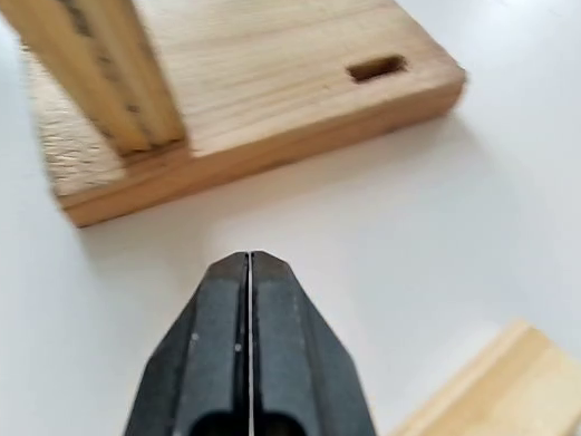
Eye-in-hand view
Estimate depth: the point at (162,88).
A. 25.3 inches B. 5.2 inches C. 8.8 inches D. 14.9 inches
B.
Camera distance of the point at (403,97)?
A. 13.1 inches B. 7.0 inches
B.
From the point at (473,386), how far is the point at (162,88)?
A. 25.8 inches B. 6.1 inches C. 12.5 inches D. 3.0 inches
B.
What distance separates the point at (473,386) from the camera?
A. 7.9 inches B. 13.7 inches C. 4.5 inches
C.
